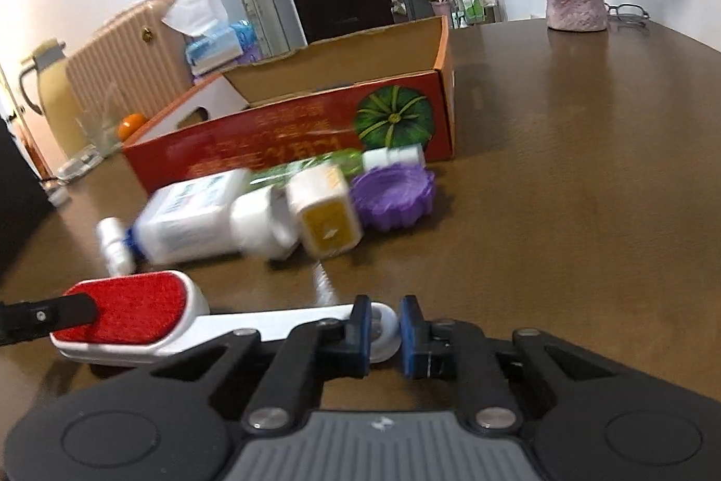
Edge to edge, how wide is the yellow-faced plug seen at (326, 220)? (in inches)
Somewhere near 1.3 inches.
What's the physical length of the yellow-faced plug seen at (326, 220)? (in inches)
Roughly 2.2 inches.
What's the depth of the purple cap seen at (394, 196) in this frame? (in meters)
0.230 meters, roughly.
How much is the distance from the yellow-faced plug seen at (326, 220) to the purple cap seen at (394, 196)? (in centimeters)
I'd say 4.3 centimeters.
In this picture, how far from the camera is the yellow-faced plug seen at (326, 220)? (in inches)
Close to 8.5 inches.
